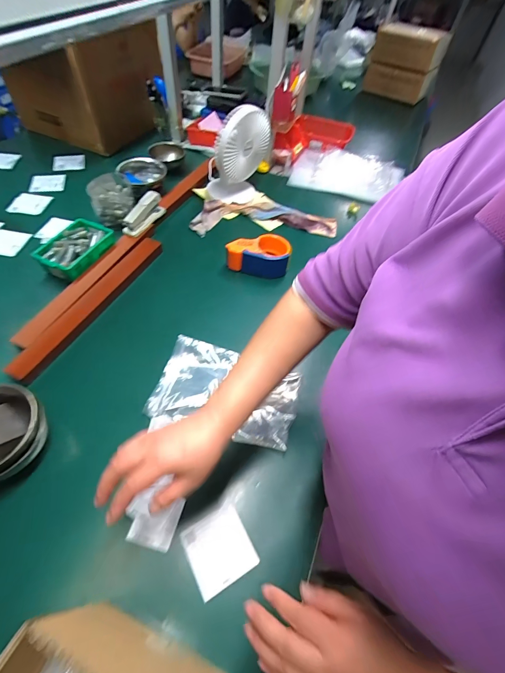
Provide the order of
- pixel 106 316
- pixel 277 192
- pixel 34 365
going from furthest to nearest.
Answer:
pixel 277 192
pixel 106 316
pixel 34 365

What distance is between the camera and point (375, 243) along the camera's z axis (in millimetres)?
283

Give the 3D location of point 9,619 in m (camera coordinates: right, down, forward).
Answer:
(-0.350, 0.408, 0.453)

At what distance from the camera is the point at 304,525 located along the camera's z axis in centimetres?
45.3

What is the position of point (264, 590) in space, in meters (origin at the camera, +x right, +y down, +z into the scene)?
(0.011, 0.243, 0.301)

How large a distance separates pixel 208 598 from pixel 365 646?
0.208m

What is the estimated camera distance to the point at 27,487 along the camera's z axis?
507mm

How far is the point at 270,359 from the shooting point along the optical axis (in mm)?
366

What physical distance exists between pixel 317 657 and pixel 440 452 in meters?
0.211

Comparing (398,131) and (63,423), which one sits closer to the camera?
(63,423)

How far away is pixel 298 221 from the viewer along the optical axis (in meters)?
0.834

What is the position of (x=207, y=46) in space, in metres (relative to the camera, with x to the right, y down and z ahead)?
(-0.200, -1.296, 1.404)

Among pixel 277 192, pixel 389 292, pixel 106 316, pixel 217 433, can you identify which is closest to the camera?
pixel 389 292

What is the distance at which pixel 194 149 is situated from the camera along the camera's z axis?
1002 millimetres

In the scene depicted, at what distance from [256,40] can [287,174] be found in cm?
108.2

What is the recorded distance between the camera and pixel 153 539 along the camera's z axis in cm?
42.5

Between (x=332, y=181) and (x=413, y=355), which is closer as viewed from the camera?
(x=413, y=355)

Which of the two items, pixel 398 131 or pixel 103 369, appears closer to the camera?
pixel 103 369

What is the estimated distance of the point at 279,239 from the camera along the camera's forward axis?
72.2cm

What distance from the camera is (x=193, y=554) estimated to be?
1.358 ft

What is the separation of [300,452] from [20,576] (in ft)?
1.524

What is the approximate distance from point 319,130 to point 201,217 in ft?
1.910
